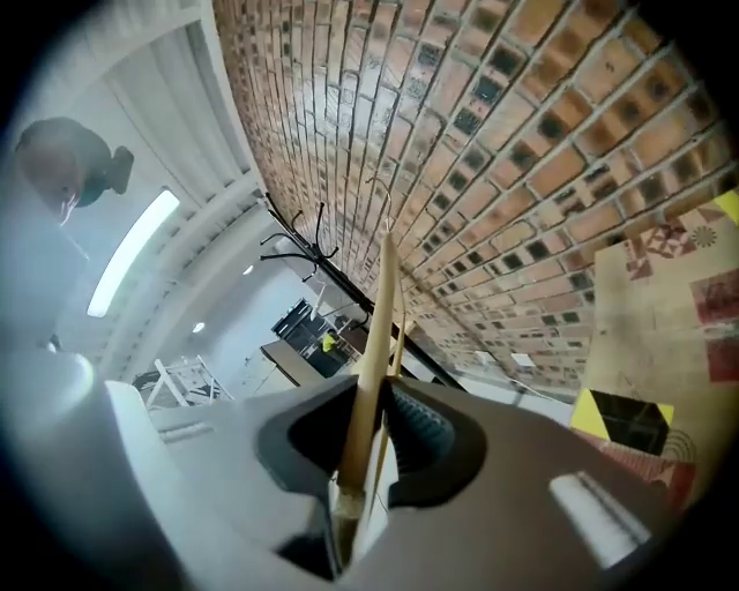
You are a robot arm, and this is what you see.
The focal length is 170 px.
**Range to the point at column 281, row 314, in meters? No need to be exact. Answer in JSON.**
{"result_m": 5.20}

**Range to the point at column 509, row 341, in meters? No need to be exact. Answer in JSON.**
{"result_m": 0.61}

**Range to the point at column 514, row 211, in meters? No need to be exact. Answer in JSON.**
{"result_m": 0.30}

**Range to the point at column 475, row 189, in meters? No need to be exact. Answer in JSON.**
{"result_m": 0.33}

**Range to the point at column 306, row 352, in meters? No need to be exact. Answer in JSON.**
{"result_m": 5.62}

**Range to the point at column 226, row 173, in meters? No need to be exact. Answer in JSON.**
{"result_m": 1.29}

